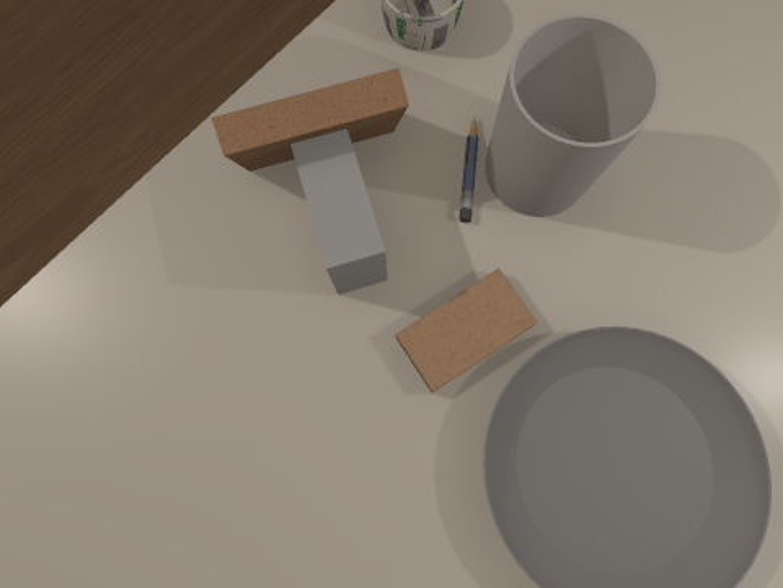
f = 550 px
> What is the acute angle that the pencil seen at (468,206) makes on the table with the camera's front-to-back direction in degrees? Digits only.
10
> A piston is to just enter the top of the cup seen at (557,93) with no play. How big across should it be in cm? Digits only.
9
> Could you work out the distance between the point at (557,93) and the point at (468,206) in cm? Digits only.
12
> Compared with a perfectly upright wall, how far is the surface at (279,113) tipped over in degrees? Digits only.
69
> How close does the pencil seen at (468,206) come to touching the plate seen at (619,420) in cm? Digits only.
12
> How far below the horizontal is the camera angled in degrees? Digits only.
77
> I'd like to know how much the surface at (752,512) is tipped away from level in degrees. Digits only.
45
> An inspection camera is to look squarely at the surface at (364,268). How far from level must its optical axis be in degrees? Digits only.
0
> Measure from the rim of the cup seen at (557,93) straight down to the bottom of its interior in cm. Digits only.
13
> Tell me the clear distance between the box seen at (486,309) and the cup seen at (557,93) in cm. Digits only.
6
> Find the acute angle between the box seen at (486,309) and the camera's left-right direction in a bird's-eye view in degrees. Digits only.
33
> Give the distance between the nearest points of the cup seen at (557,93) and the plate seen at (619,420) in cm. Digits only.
10
